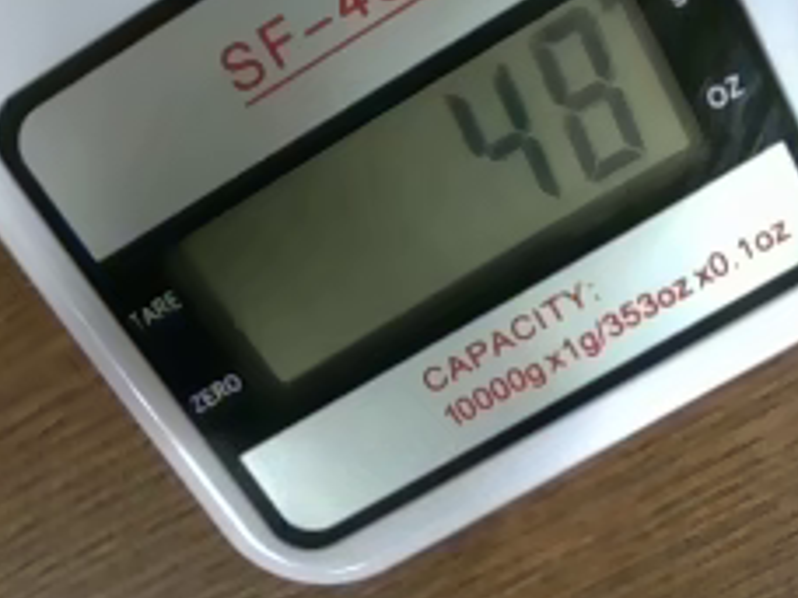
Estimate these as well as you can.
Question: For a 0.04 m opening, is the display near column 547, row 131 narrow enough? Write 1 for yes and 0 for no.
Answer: 1

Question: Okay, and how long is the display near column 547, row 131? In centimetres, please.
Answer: 5

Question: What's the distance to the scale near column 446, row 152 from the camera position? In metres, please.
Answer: 0.11

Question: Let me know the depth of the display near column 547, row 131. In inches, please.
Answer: 4

